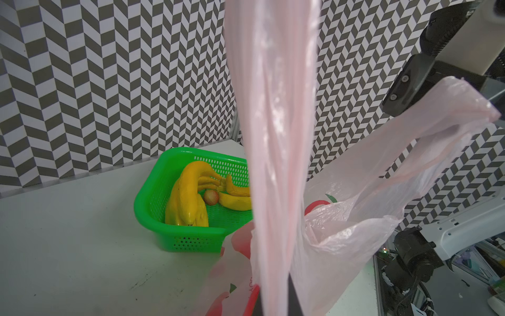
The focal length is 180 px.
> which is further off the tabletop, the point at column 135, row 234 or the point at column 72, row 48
the point at column 72, row 48
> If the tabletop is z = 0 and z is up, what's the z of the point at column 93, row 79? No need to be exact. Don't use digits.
one hundred eighty-nine millimetres
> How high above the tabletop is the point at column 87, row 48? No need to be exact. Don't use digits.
two hundred forty-two millimetres
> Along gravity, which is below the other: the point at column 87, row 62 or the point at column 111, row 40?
the point at column 87, row 62
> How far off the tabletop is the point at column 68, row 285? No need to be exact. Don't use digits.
zero millimetres
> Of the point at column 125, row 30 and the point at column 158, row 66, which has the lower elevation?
the point at column 158, row 66
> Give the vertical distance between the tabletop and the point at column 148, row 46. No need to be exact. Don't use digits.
two hundred seventy-one millimetres
